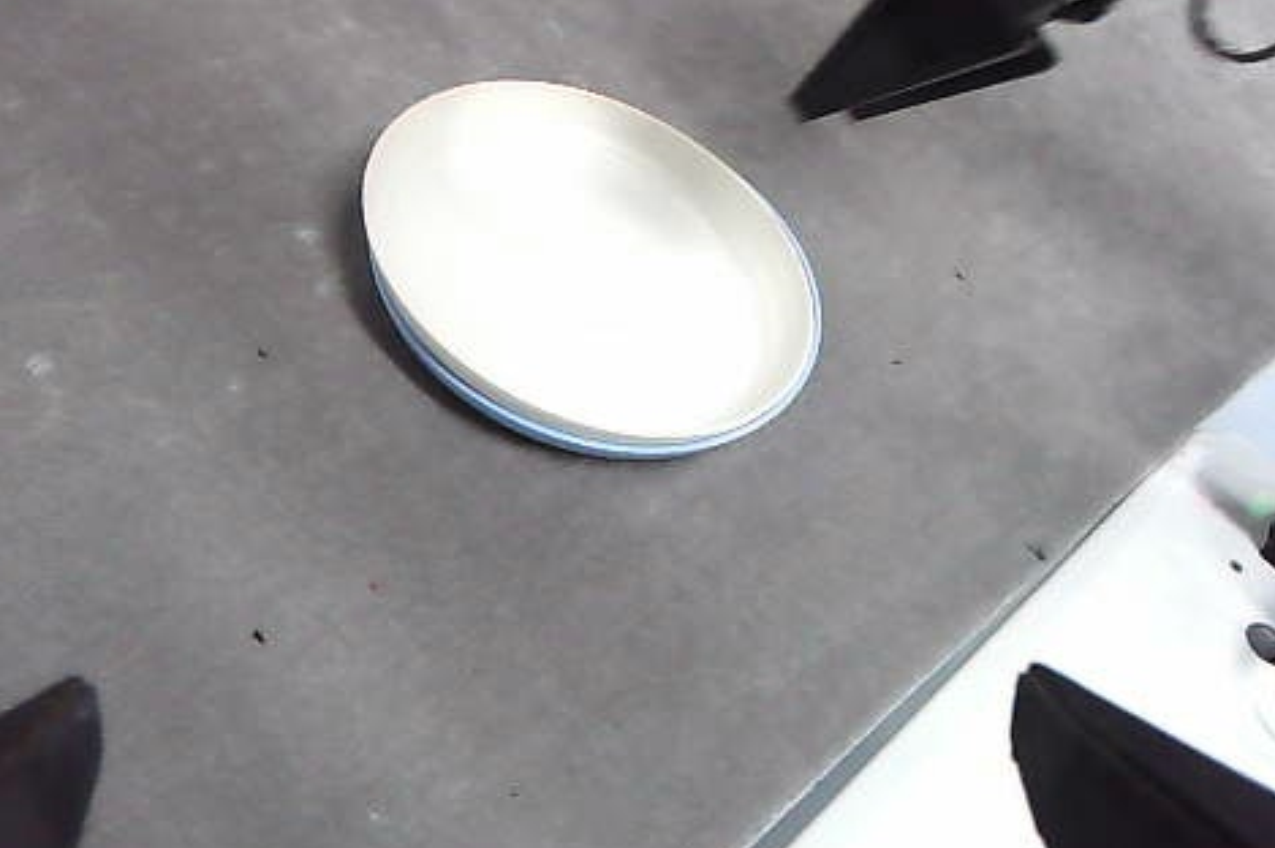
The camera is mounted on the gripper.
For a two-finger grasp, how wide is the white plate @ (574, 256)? Something like 202 millimetres.
